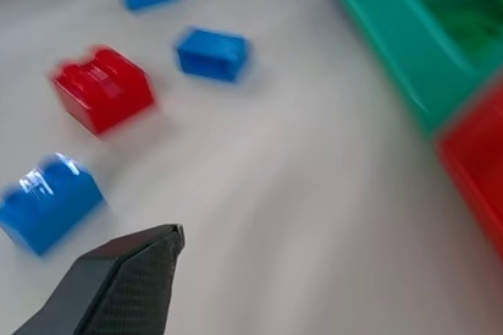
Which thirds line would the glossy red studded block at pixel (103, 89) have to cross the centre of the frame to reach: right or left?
right
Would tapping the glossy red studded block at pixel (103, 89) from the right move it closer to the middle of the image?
no
